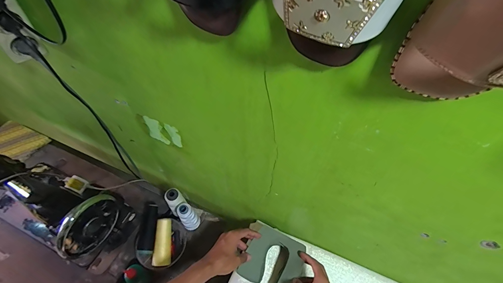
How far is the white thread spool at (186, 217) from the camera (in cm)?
67.7
